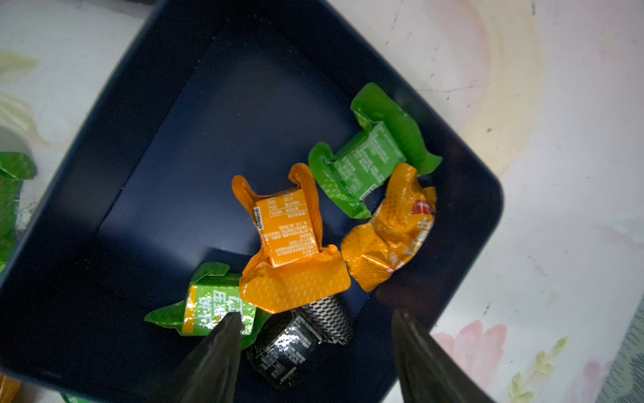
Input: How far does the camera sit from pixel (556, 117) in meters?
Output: 0.202 m.
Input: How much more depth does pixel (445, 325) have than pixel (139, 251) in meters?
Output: 0.074 m.
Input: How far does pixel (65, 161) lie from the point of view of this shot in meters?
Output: 0.081 m.
